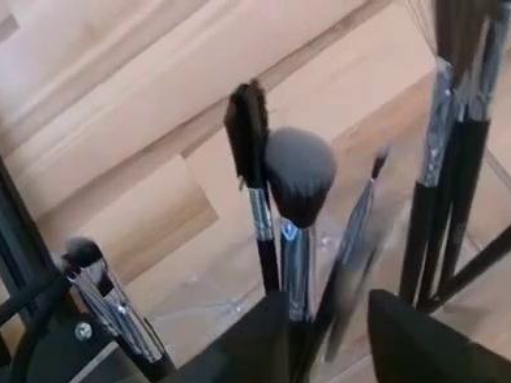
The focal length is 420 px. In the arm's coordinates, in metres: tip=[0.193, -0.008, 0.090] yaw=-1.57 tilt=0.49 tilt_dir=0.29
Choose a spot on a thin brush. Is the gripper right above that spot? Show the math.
Thin brush: at (348, 246)
Spot straight below the gripper: (345, 299)
Error right in the image ≈ 0.002 m
Error up in the image ≈ 0.027 m
Image right, in the arm's axes = (cos(yaw), sin(yaw)) = (cos(-1.57), sin(-1.57)) = (0.001, -1.000)
Image up, in the arm's axes = (-sin(yaw), cos(yaw)) = (1.000, 0.001)
Move = error right × image right + error up × image up = 0.002 × (0.001, -1.000) + 0.027 × (1.000, 0.001) = (0.027, -0.002) m
Target = tip + move = (0.193, -0.008) + (0.027, -0.002) = (0.220, -0.010) m
Distance to move = √(0.027² + (-0.002)²) = 0.027 m
Lined up (within 0.02 m)? 0.027 ≥ 0.02, so no
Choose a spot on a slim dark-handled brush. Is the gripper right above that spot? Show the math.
Slim dark-handled brush: at (299, 160)
Spot straight below the gripper: (345, 299)
Error right in the image ≈ -0.008 m
Error up in the image ≈ 0.040 m
Image right, in the arm's axes = (cos(yaw), sin(yaw)) = (cos(-1.57), sin(-1.57)) = (0.001, -1.000)
Image up, in the arm's axes = (-sin(yaw), cos(yaw)) = (1.000, 0.001)
Move = error right × image right + error up × image up = -0.008 × (0.001, -1.000) + 0.040 × (1.000, 0.001) = (0.040, 0.008) m
Target = tip + move = (0.193, -0.008) + (0.040, 0.008) = (0.233, 0.000) m
Distance to move = √(0.040² + 0.008²) = 0.041 m
Lined up (within 0.02 m)? 0.041 ≥ 0.02, so no
